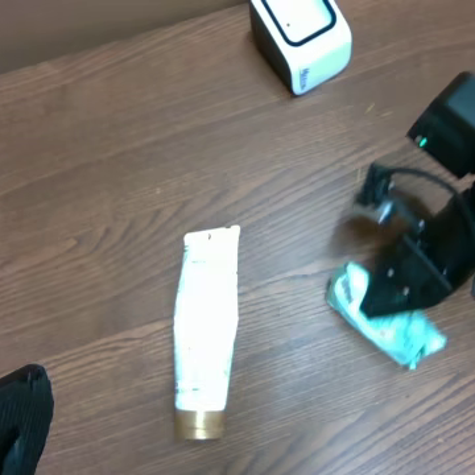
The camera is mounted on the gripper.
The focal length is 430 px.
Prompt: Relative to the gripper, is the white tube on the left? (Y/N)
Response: Y

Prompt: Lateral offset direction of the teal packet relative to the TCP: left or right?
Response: right

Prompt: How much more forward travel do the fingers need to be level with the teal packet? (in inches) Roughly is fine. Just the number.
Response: 11

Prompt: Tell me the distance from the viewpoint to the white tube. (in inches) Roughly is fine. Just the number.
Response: 18

